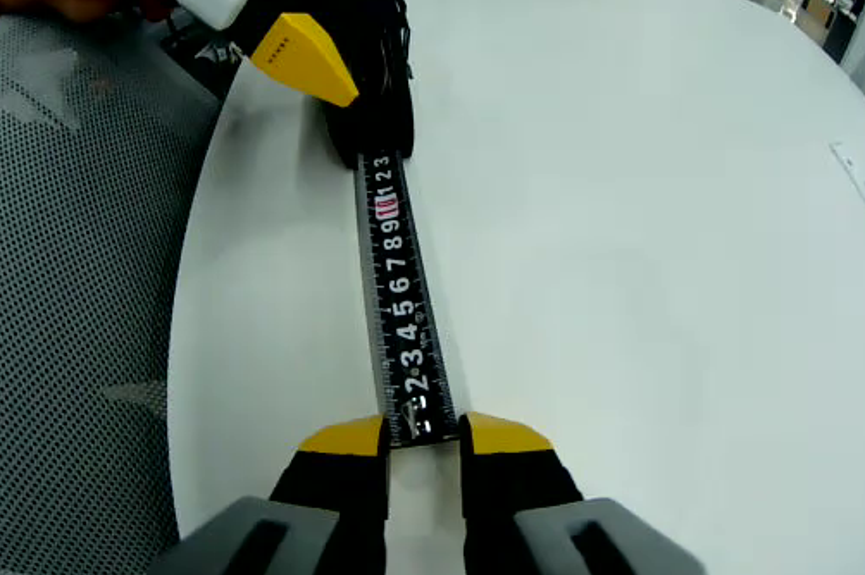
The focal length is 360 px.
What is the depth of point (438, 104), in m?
0.217
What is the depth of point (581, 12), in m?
0.289
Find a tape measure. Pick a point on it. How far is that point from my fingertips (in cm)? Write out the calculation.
Where the fingertips would meet: pixel (439, 410), depth ≈ 12.5 cm
Tape measure: pixel (412, 379), depth ≈ 11.9 cm
Ahead = object depth − fingertip depth = 11.9 − 12.5 = -0.6 cm
Right of the fingertips ≈ -0.9 cm
Down from the fingertips ≈ -1.5 cm
Straight-line distance = √(ahead² + right² + down²) = √((-0.6)² + (-0.9)² + (-1.5)²) = 1.8 cm
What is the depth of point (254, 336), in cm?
14.8
